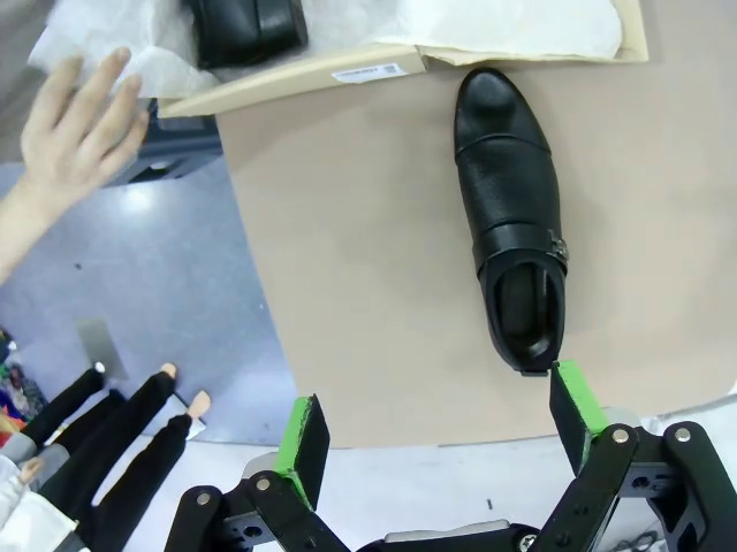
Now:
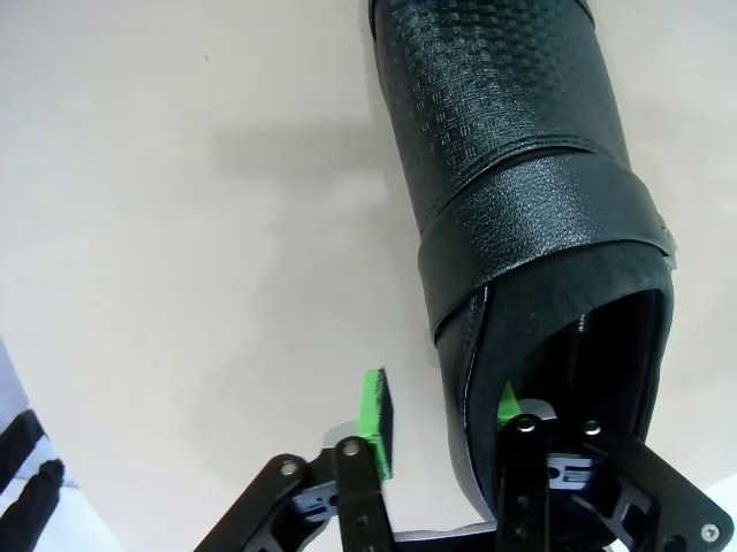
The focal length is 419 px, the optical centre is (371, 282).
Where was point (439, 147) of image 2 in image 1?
[477, 217]
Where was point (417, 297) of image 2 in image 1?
hidden
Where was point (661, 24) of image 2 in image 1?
[606, 129]
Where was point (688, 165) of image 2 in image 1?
[623, 202]
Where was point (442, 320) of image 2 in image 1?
[479, 270]
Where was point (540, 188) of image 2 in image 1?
[505, 233]
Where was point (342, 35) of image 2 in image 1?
[451, 158]
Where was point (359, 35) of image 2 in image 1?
[458, 158]
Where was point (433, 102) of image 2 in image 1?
[481, 203]
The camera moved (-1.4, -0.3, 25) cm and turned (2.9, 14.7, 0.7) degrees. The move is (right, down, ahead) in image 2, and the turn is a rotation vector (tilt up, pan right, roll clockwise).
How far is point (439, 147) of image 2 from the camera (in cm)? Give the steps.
In image 1: (477, 217)
Lens distortion: small
Without the rotation = (477, 217) rotated by (-2.9, -14.7, -0.7) degrees = (366, 240)
Shift in y = 240 − 147 = 93 px
Pixels from centre = 240 − 282 = -42 px
Depth = (focal length × move down − pixels from centre × move ahead) / shift = (419 × (-0.3) − (-42) × 25) / 93 = (-125.7 − (-1050)) / 93 = 924.3 / 93 = 9.9 cm
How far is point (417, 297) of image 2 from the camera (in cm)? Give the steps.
In image 1: hidden, so can't triangulate
Estimated depth ≈ 18.1 cm
